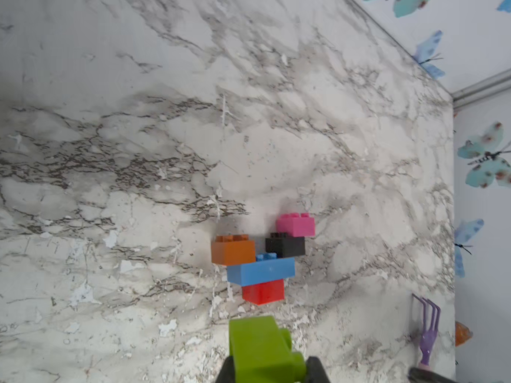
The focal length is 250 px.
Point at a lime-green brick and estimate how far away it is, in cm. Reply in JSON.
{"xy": [269, 367], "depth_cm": 7.7}
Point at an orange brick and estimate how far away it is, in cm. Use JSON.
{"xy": [232, 248], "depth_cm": 22.3}
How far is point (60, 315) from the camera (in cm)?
18.0
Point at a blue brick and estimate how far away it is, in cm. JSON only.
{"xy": [269, 270], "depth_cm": 24.4}
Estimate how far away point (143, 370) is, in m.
0.208
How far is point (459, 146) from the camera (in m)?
0.648
